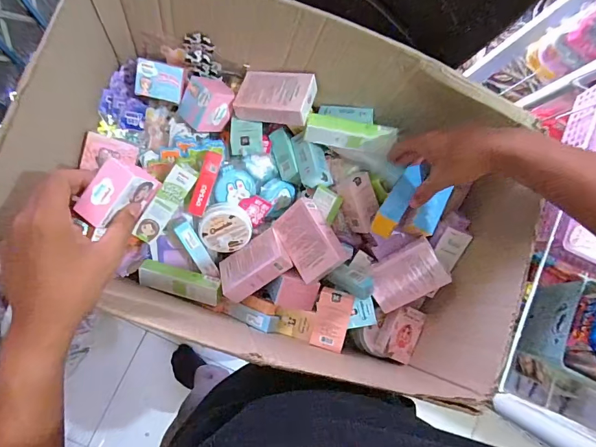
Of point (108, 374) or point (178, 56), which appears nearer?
point (178, 56)

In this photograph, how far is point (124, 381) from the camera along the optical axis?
48.18 inches

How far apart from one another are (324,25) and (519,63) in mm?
421

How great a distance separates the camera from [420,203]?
50.4 cm

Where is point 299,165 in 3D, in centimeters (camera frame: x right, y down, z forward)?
(0.2, -8.6, 57.0)

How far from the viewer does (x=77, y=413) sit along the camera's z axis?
113.7 cm

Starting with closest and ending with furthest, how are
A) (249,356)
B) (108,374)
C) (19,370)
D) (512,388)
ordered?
(19,370) < (249,356) < (512,388) < (108,374)

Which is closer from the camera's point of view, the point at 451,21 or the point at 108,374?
the point at 451,21

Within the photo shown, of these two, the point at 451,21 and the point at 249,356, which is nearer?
the point at 249,356

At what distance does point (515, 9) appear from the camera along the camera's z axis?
0.395 meters

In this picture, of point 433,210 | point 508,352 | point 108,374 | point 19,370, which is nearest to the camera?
point 19,370

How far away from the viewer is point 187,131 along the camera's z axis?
1.835 ft

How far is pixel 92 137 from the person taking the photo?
498 mm

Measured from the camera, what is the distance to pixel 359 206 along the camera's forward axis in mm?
572

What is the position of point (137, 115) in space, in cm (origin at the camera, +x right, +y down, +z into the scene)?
(-23.8, -16.0, 55.6)

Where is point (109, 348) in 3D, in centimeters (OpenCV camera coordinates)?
(-60.9, 40.5, 120.6)

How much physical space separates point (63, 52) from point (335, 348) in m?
0.499

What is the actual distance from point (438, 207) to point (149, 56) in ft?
1.550

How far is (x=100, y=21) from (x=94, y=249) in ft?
1.004

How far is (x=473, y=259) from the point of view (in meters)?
0.549

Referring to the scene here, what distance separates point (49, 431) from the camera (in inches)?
11.49

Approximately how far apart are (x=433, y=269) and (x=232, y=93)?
0.380 m

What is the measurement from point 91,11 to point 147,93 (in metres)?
0.113
